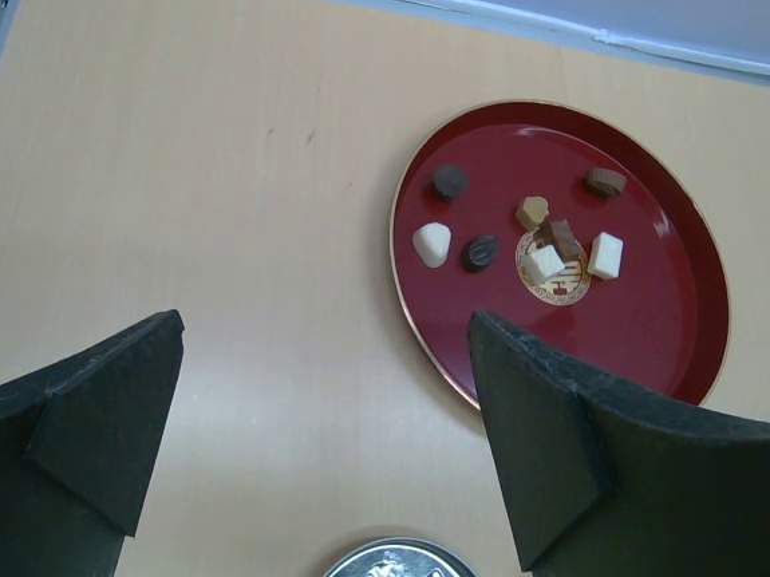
Prompt: Is the pixel column number of the red plate seen at column 652, row 325 lower than that of the image's centre column?
Response: no

Prompt: If the red plate seen at column 652, row 325 were pushed a little toward the left edge of the frame, would it get farther from the centre?
Response: no

